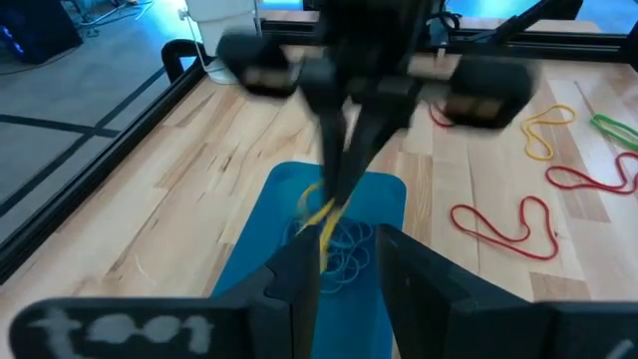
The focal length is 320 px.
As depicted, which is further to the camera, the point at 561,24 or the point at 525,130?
the point at 561,24

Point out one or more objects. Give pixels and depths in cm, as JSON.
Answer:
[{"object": "bin", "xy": [339, 260], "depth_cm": 30.7}]

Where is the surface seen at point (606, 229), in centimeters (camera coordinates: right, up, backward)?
(28.8, -4.7, -32.2)

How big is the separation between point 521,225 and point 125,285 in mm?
399

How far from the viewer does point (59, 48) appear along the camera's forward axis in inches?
112.57

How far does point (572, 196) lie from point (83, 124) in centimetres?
251.8

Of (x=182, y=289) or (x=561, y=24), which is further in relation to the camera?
(x=561, y=24)

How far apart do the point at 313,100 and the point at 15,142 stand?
8.406ft

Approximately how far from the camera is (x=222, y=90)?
0.553 metres

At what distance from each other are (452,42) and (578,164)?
328 millimetres

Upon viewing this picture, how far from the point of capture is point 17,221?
1.504 metres

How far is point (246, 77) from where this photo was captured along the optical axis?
8.94 inches

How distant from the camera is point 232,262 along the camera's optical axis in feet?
0.820

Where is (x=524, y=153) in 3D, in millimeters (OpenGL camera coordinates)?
(259, 38, -407)

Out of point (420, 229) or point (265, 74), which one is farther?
point (420, 229)

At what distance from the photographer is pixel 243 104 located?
20.35 inches

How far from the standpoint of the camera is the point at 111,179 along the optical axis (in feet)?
1.339

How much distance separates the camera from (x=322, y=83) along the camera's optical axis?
0.620ft
